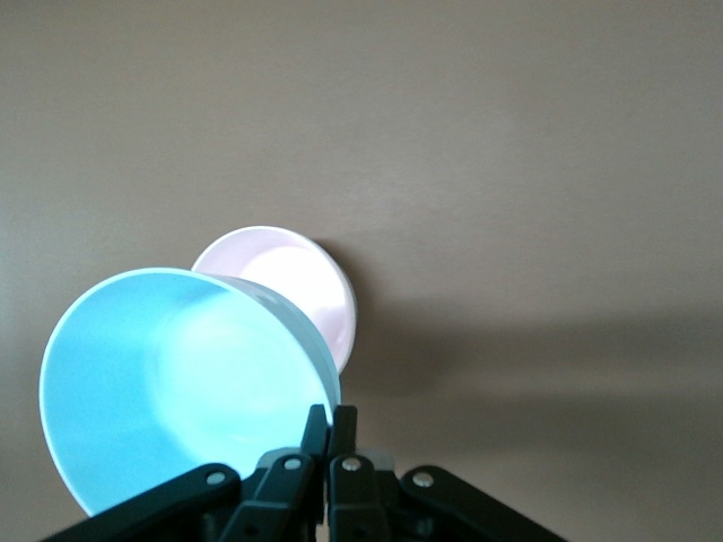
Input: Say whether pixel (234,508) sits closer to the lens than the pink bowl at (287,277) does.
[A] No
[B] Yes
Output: [B]
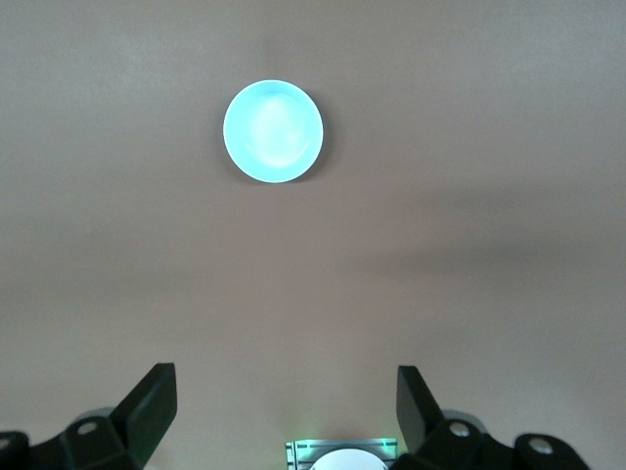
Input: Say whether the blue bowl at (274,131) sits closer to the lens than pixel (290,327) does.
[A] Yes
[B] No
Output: [A]
